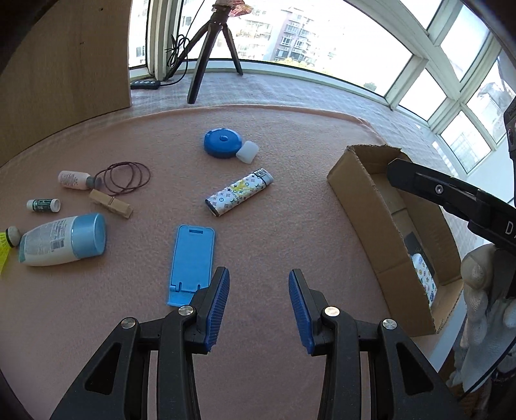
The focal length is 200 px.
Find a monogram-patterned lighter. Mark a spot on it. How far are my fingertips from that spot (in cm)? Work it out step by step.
Where the fingertips would meet: at (258, 272), depth: about 13.1 cm
Monogram-patterned lighter: at (239, 191), depth: about 20.7 cm
Forward = object depth - fingertip depth = 20.7 - 13.1 = 7.6 cm
Right of the fingertips: about -2.0 cm
Down from the fingertips: about -6.6 cm
Total distance = sqrt(forward^2 + right^2 + down^2) = sqrt(7.6^2 + (-2.0)^2 + (-6.6)^2) = 10.3 cm
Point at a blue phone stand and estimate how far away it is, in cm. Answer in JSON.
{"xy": [193, 258], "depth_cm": 16.9}
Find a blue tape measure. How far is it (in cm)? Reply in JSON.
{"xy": [223, 142], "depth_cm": 23.3}
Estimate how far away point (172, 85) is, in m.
0.307
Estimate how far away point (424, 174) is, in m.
0.085
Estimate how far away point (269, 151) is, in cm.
26.3
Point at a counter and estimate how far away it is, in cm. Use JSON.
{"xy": [290, 226], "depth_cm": 21.5}
